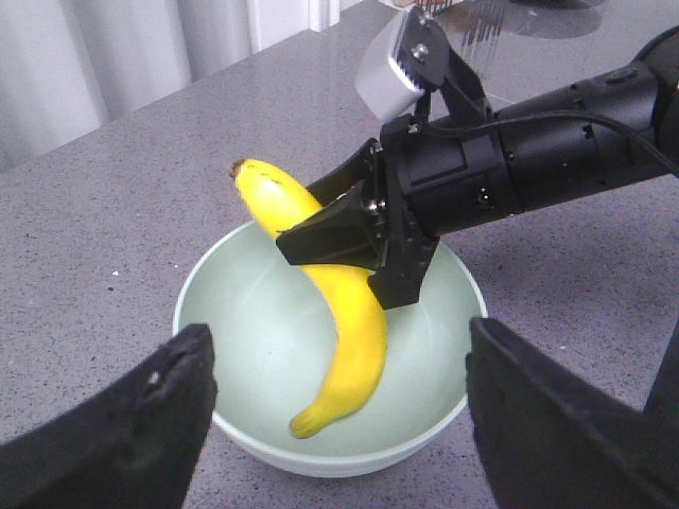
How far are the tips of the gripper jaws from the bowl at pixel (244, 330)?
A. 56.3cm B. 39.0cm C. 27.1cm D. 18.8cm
C.

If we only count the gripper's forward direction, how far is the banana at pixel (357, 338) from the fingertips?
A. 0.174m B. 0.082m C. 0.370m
A.

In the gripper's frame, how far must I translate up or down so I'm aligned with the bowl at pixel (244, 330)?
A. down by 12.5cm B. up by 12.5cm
A.

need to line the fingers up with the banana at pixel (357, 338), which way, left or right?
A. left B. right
B.

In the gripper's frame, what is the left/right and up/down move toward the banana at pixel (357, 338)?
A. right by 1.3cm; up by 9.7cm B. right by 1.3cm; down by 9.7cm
B.

